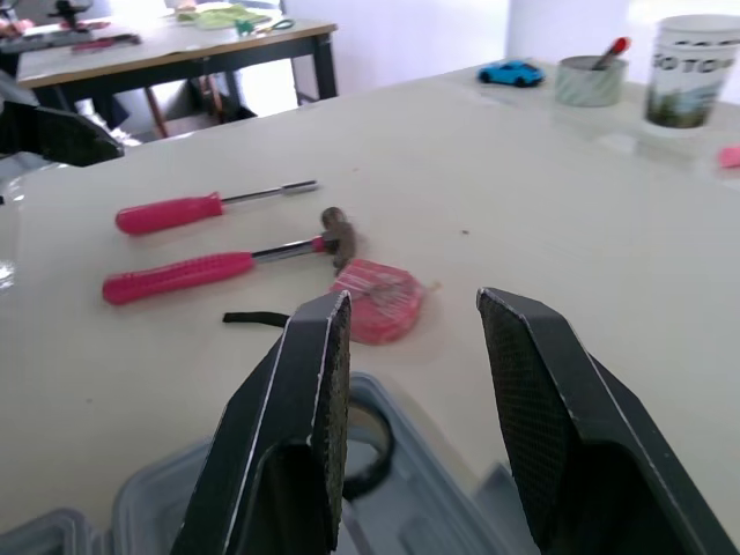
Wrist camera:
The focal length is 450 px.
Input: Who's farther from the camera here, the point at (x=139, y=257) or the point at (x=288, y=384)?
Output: The point at (x=139, y=257) is further.
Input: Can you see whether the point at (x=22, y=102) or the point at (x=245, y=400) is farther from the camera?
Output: The point at (x=22, y=102).
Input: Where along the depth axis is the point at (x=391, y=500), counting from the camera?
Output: It's about 17.3 cm away.
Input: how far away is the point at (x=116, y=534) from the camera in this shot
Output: 16.1 cm, roughly.
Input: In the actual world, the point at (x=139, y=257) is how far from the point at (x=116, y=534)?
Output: Approximately 23.2 cm.
